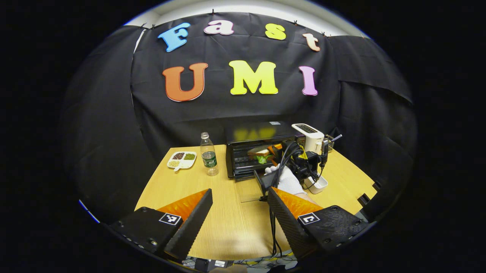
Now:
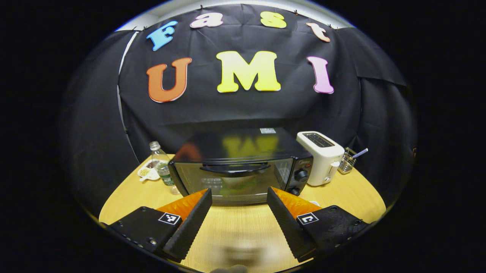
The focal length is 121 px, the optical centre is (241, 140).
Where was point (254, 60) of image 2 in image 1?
[259, 69]
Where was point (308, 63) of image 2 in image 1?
[299, 71]
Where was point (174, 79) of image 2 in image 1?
[192, 81]
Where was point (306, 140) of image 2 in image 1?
[298, 129]
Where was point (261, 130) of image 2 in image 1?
[270, 123]
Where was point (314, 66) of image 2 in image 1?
[303, 74]
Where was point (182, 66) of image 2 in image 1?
[200, 70]
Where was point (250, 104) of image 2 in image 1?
[255, 103]
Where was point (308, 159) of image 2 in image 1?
[304, 137]
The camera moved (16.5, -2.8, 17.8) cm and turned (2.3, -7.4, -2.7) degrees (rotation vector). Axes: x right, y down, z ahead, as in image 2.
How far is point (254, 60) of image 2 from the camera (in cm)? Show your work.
Same point in image 1: (259, 69)
Lens distortion: too large to triangulate
Depth ≈ 52.5 cm
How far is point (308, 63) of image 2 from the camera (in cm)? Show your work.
Same point in image 1: (299, 71)
Lens distortion: too large to triangulate
Depth ≈ 52.4 cm
